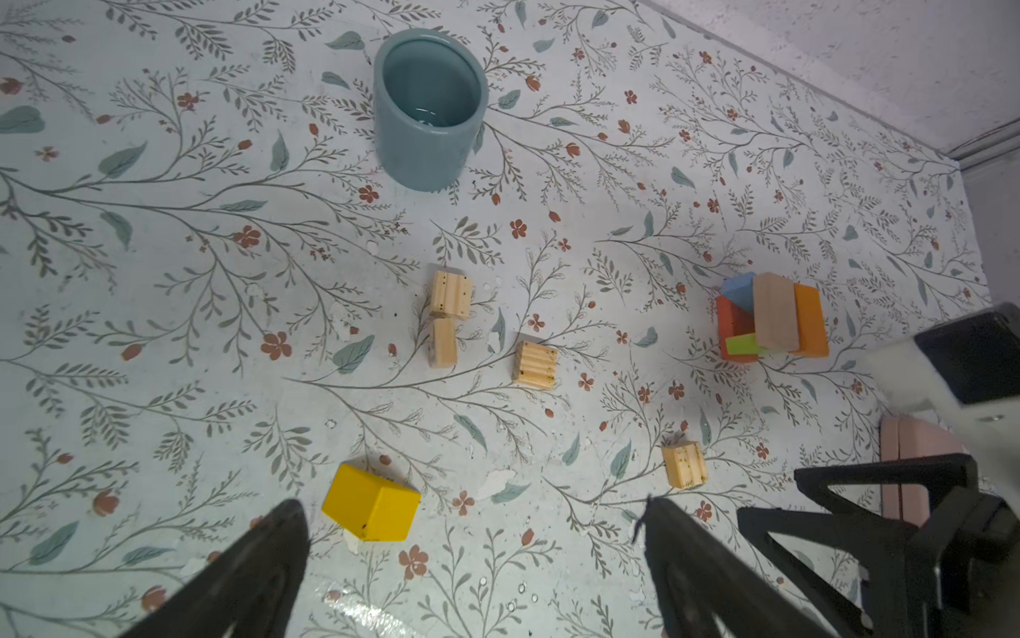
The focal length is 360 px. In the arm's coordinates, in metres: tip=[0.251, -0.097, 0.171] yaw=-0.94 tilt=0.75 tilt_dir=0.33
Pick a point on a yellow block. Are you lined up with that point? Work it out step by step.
Yellow block: pixel (373, 506)
Spot straight below the gripper: (412, 454)
Gap right in the picture ~ -0.024 m
Gap up in the picture ~ -0.025 m
Picture right, in the arm's axes = (cos(yaw), sin(yaw)) = (cos(-0.94), sin(-0.94)) = (0.590, -0.808)
Picture up, in the arm's axes = (-sin(yaw), cos(yaw)) = (0.808, 0.590)
Move = gap right * picture right + gap up * picture up = -0.024 * (0.590, -0.808) + (-0.025) * (0.808, 0.590) = (-0.034, 0.005) m
Target = tip + move = (0.251, -0.097) + (-0.034, 0.005) = (0.217, -0.092) m
Length of the move = sqrt((-0.034)**2 + 0.005**2) = 0.034 m
Lined up (within 0.02 m)? 0.034 >= 0.02, so no
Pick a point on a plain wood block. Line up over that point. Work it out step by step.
Plain wood block: pixel (777, 333)
Spot straight below the gripper: (412, 454)
Gap right in the picture ~ 0.289 m
Gap up in the picture ~ 0.082 m
Picture right, in the arm's axes = (cos(yaw), sin(yaw)) = (cos(-0.94), sin(-0.94)) = (0.590, -0.808)
Picture up, in the arm's axes = (-sin(yaw), cos(yaw)) = (0.808, 0.590)
Move = gap right * picture right + gap up * picture up = 0.289 * (0.590, -0.808) + 0.082 * (0.808, 0.590) = (0.237, -0.185) m
Target = tip + move = (0.251, -0.097) + (0.237, -0.185) = (0.488, -0.282) m
Length of the move = sqrt(0.237**2 + (-0.185)**2) = 0.301 m
Lined up already (within 0.02 m)? 0.301 >= 0.02, so no
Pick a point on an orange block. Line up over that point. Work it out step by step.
Orange block: pixel (809, 300)
Spot straight below the gripper: (412, 454)
Gap right in the picture ~ 0.337 m
Gap up in the picture ~ 0.113 m
Picture right, in the arm's axes = (cos(yaw), sin(yaw)) = (cos(-0.94), sin(-0.94)) = (0.590, -0.808)
Picture up, in the arm's axes = (-sin(yaw), cos(yaw)) = (0.808, 0.590)
Move = gap right * picture right + gap up * picture up = 0.337 * (0.590, -0.808) + 0.113 * (0.808, 0.590) = (0.290, -0.206) m
Target = tip + move = (0.251, -0.097) + (0.290, -0.206) = (0.541, -0.303) m
Length of the move = sqrt(0.290**2 + (-0.206)**2) = 0.356 m
Lined up already (within 0.02 m)? 0.356 >= 0.02, so no
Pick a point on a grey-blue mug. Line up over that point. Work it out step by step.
Grey-blue mug: pixel (430, 76)
Spot straight below the gripper: (412, 454)
Gap right in the picture ~ 0.000 m
Gap up in the picture ~ 0.255 m
Picture right, in the arm's axes = (cos(yaw), sin(yaw)) = (cos(-0.94), sin(-0.94)) = (0.590, -0.808)
Picture up, in the arm's axes = (-sin(yaw), cos(yaw)) = (0.808, 0.590)
Move = gap right * picture right + gap up * picture up = 0.000 * (0.590, -0.808) + 0.255 * (0.808, 0.590) = (0.206, 0.150) m
Target = tip + move = (0.251, -0.097) + (0.206, 0.150) = (0.457, 0.053) m
Length of the move = sqrt(0.206**2 + 0.150**2) = 0.255 m
Lined up already (within 0.02 m)? 0.255 >= 0.02, so no
